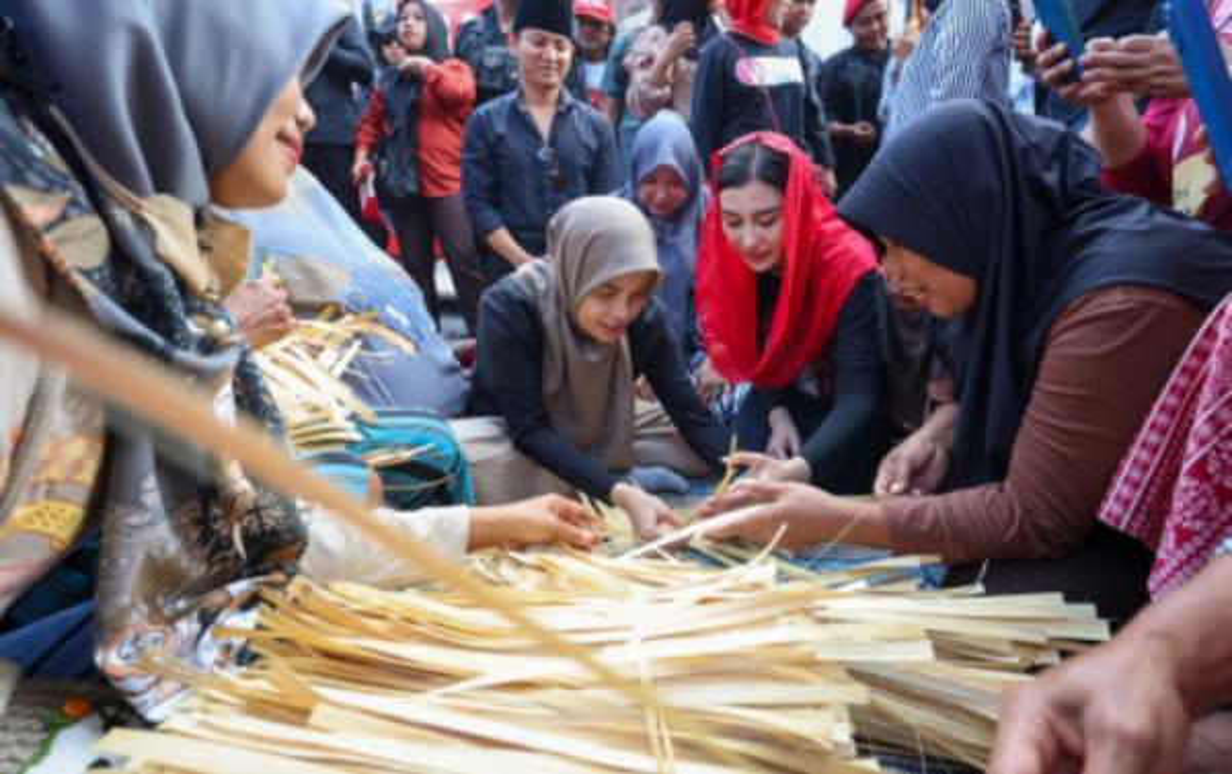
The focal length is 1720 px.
* **the white lace sleeve observed depth (meters):** 2.05
* **nearest pick (the brown long-sleeve blouse, the seated woman at pixel <793, 319>):** brown long-sleeve blouse
* **larger camera distance the point at <33, 247> or the woman wearing gray hijab at pixel <588, 358>:** woman wearing gray hijab at pixel <588, 358>
* **distant one of the point at <966, 52>, the point at <690, 198>:** point at <690, 198>
* **the woman wearing gray hijab at pixel <588, 358> to the seated woman at pixel <793, 319> dist (meters):** 0.39
* **depth of the pile of bamboo strips at pixel <321, 376> (meters):** 2.80
